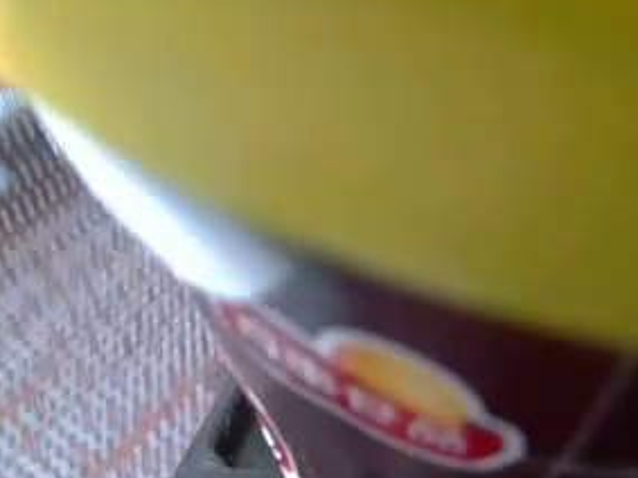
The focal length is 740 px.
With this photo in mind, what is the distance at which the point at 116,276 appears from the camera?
594 millimetres

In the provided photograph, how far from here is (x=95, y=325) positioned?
1.864 feet

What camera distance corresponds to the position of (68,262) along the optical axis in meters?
0.606

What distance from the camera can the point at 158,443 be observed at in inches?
19.79

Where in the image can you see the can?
[497, 140]

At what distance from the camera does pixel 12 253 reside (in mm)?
617

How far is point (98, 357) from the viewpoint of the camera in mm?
551

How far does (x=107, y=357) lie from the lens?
21.67 inches
